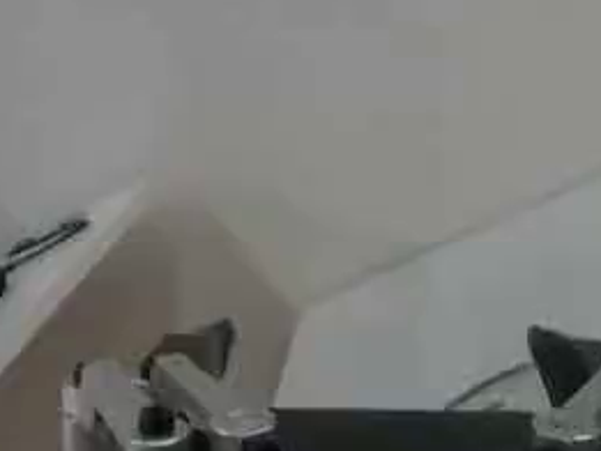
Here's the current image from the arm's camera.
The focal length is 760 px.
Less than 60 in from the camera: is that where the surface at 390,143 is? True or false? true
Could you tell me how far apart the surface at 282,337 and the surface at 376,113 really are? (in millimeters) The distance is about 283 mm.
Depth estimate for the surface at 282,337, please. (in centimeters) Depth: 86.8 cm.
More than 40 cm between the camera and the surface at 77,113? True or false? true
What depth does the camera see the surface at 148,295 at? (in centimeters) Close to 87.0 cm.
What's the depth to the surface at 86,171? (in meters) Maybe 0.811 m.
